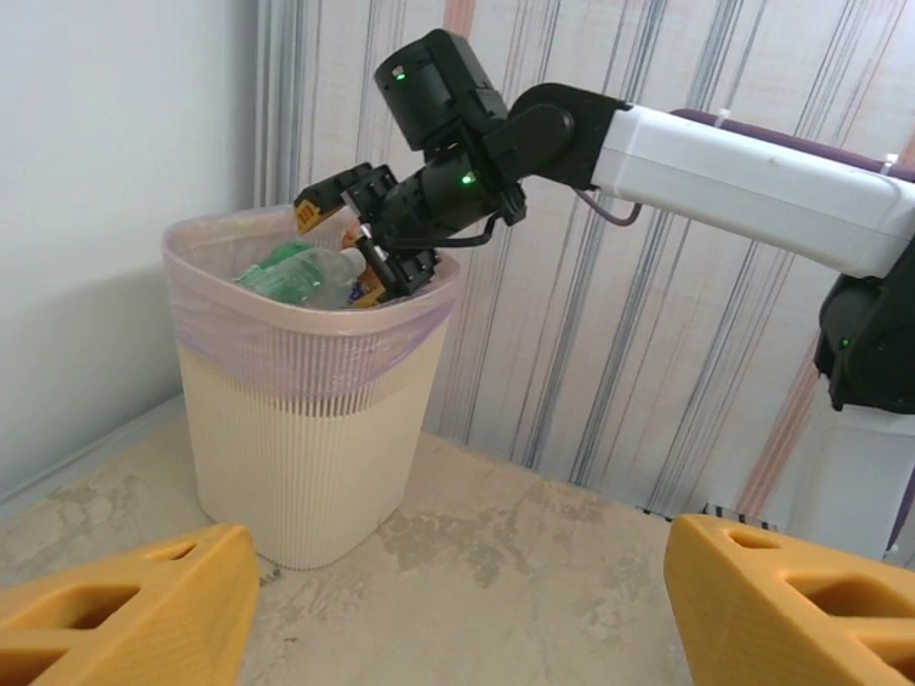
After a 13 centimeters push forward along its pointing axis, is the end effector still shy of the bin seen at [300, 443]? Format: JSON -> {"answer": true}
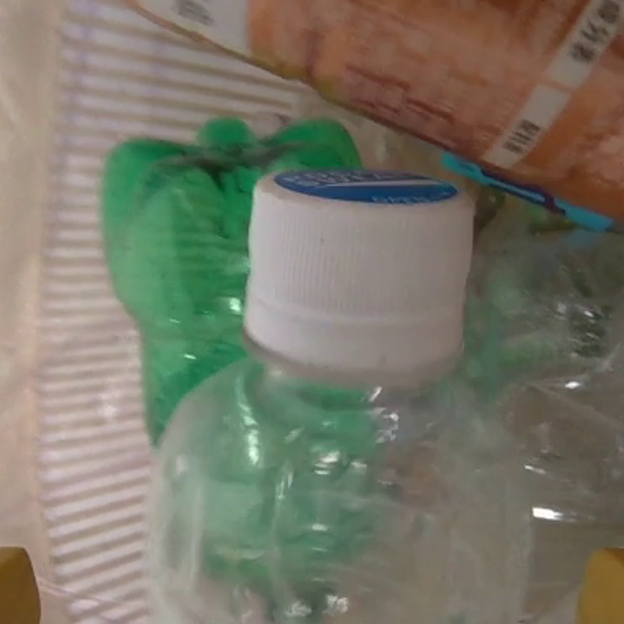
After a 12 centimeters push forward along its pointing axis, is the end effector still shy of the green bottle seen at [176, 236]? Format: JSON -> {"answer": false}
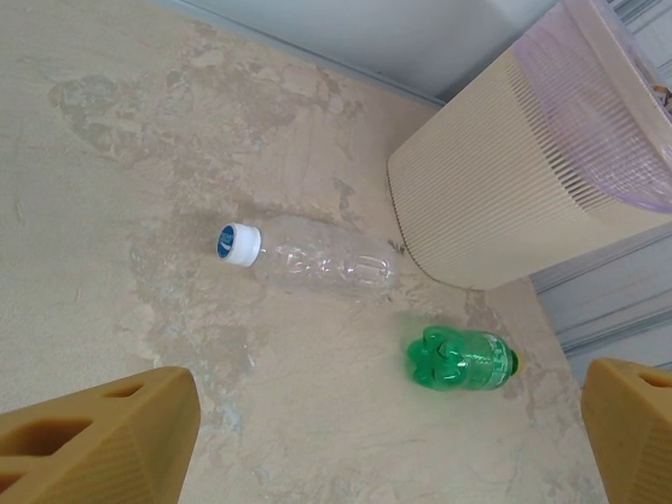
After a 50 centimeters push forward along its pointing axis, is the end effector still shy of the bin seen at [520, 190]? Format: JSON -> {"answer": false}
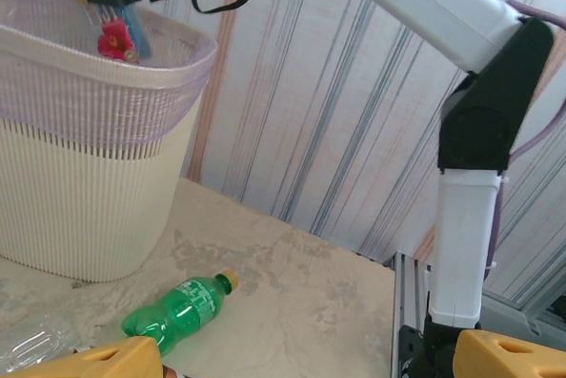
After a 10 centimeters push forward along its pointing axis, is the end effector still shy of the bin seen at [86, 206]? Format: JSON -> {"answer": true}
